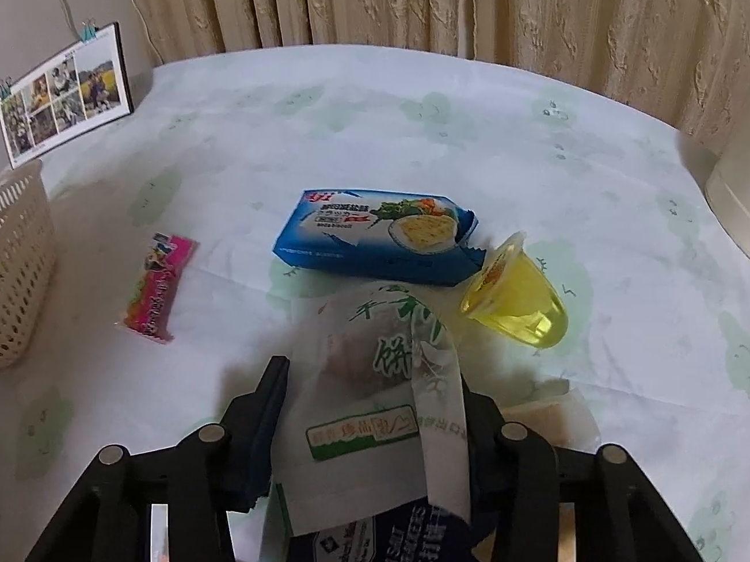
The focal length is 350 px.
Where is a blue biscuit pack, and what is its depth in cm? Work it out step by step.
Pixel: (376, 240)
Edge pixels: (285, 223), (468, 244)
Apparent size = sqrt((468 - 285)^2 + (244 - 223)^2) = 184 px
True size: about 8.8 cm
Depth = focal length * true size / apparent size = 350 * 8.8 / 184 = 16.7 cm
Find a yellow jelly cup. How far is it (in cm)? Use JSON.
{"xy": [520, 298], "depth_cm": 12.5}
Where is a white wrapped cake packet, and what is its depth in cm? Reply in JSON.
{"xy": [376, 390], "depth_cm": 9.5}
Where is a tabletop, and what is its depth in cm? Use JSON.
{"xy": [307, 114], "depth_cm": 28.7}
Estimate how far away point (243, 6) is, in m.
0.683
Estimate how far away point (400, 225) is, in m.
0.161
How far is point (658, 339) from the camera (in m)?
0.132
